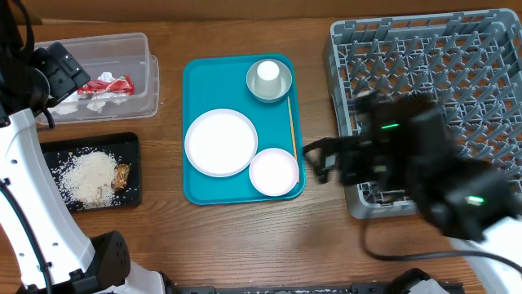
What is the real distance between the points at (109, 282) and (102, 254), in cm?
3.4
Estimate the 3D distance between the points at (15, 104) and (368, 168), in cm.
42.2
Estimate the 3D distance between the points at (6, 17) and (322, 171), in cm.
42.6
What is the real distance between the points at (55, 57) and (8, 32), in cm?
12.7
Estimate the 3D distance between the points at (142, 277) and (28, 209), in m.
0.290
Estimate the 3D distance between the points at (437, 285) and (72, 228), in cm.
59.3
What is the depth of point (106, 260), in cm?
42.9
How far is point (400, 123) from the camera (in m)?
0.427
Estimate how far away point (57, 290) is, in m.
0.451
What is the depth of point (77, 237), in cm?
41.2
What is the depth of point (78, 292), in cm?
39.2
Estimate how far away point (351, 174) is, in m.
0.528
